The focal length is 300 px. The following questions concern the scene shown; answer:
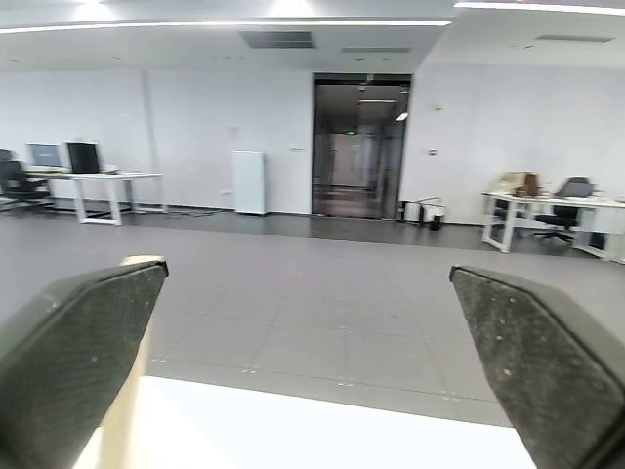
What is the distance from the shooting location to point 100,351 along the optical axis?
0.213 feet

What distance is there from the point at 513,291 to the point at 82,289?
0.093m

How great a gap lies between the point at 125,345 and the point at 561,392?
9.7cm

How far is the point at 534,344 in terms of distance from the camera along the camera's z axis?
0.062 metres

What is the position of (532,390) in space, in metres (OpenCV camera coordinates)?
(0.046, 0.029, 0.062)

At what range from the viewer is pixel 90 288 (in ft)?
0.205

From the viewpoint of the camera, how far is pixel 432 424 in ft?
1.113

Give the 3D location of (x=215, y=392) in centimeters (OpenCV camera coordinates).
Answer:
(-12.1, 17.7, 37.2)

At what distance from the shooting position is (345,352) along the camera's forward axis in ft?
4.841

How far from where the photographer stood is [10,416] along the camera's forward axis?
0.042m

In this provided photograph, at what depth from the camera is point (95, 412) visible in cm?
6.2

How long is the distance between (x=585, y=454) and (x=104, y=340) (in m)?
0.096

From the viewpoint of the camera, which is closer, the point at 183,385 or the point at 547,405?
the point at 547,405

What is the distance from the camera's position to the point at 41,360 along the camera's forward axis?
4.8cm

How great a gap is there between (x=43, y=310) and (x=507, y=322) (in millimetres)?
97

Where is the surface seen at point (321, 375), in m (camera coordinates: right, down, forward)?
(0.046, 0.552, 1.313)

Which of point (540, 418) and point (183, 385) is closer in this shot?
point (540, 418)

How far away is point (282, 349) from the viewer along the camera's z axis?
4.825 ft

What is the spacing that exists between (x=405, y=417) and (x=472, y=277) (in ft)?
1.073

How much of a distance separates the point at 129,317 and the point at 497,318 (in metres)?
0.095

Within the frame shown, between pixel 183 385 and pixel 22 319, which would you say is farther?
pixel 183 385
